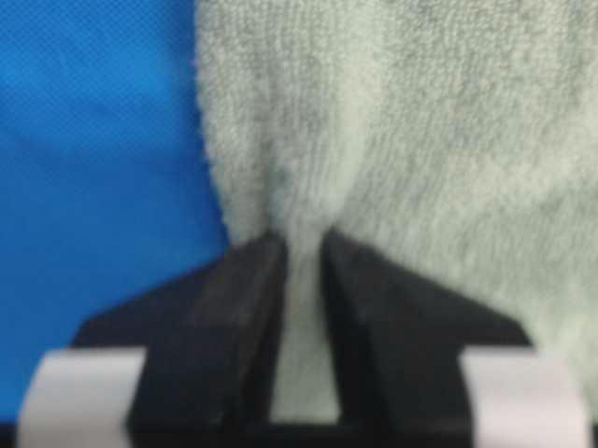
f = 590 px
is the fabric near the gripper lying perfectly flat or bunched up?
bunched up into a ridge
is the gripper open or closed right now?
it looks closed or nearly closed, with its dark fingertips close together.
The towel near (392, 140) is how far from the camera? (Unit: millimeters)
~139mm
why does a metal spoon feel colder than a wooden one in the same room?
metal conducts heat away from your hand faster than wood does.
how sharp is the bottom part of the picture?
blurry and out of focus
